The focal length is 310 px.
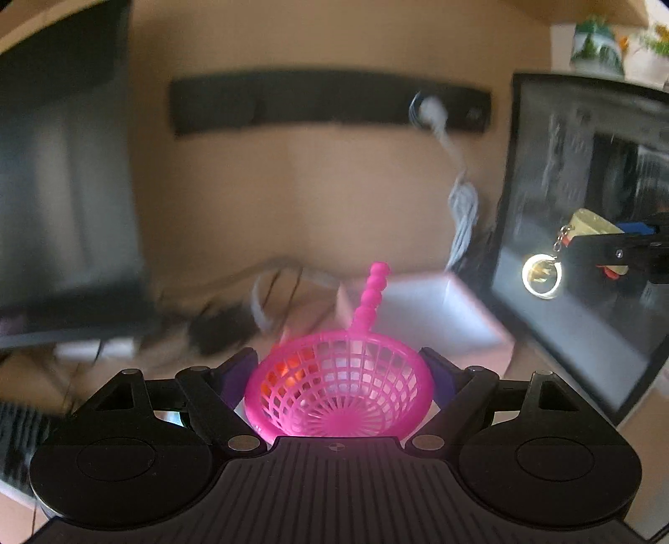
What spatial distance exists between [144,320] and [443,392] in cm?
35.3

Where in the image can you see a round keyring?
[542, 276]

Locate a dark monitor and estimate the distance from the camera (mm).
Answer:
(537,174), 371 mm

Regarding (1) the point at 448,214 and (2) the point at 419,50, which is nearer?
(2) the point at 419,50

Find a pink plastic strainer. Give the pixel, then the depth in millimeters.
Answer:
[338,391], 130 millimeters

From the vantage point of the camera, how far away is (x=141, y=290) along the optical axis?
315mm

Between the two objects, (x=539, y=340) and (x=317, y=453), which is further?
(x=539, y=340)

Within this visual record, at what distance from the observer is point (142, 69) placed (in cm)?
29.5

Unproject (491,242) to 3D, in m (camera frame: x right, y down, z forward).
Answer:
(0.268, -0.063, 0.501)

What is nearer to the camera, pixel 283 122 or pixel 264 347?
pixel 283 122

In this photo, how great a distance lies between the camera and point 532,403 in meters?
0.069

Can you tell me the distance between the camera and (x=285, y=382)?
12.6 cm

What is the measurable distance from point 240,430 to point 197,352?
416mm

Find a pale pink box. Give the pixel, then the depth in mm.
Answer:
[438, 318], 515 mm

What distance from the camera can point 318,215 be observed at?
47.7cm

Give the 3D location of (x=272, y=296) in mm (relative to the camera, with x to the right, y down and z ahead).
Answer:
(-112, 30, 524)

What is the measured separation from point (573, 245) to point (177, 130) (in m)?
0.566

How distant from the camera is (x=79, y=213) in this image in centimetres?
25.9

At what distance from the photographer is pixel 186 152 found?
14.89 inches

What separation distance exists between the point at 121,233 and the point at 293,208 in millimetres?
254

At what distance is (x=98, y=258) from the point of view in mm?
286
